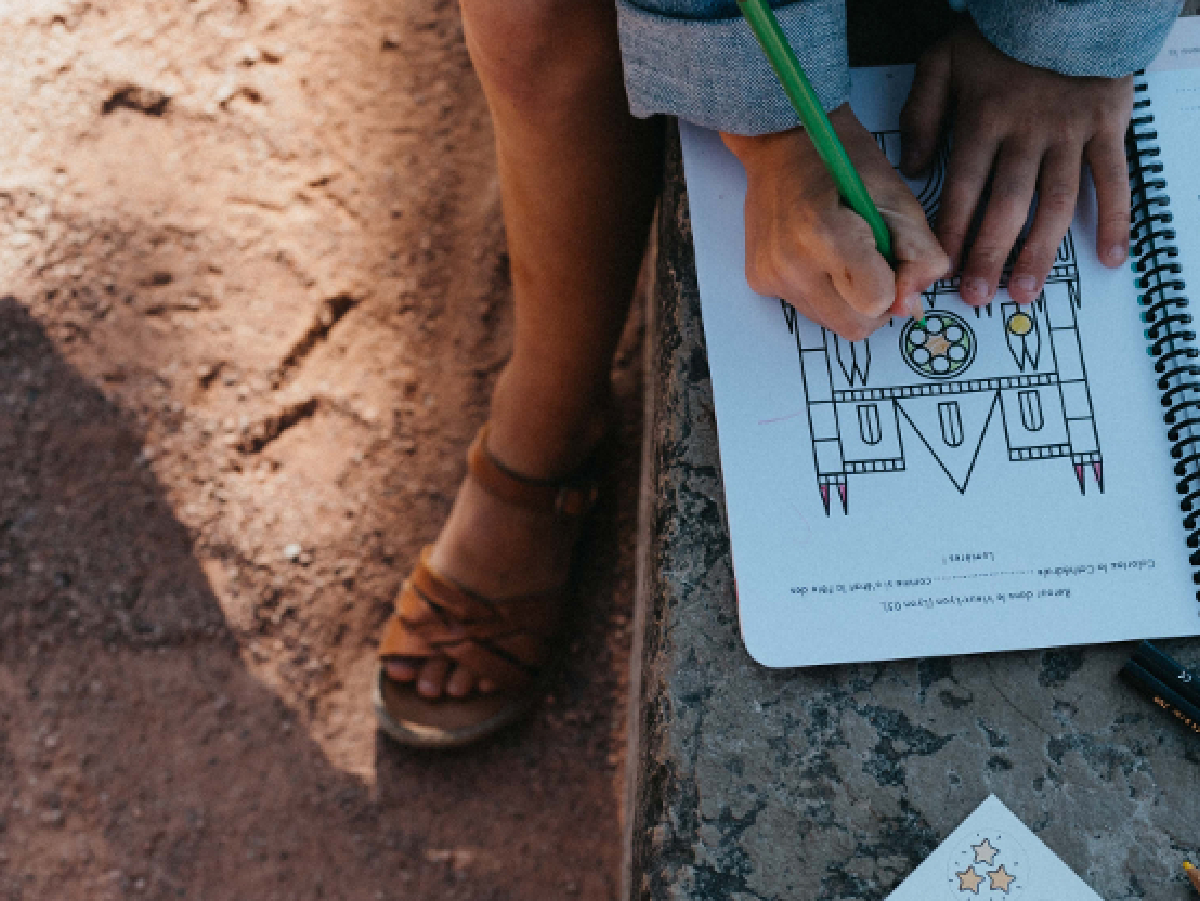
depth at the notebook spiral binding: 46.6 cm.
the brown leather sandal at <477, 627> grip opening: 7.7 cm.
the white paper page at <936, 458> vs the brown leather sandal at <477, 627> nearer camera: The white paper page.
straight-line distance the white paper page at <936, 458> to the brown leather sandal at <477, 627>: 28.7 cm.
